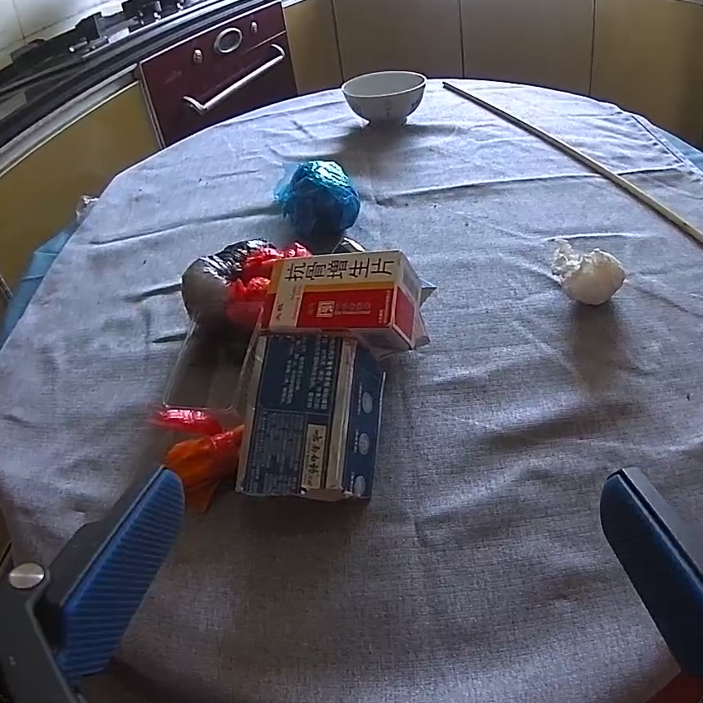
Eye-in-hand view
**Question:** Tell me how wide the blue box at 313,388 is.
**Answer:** Approximately 7.5 centimeters.

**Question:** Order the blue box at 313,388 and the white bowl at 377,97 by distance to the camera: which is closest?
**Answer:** Going with the blue box.

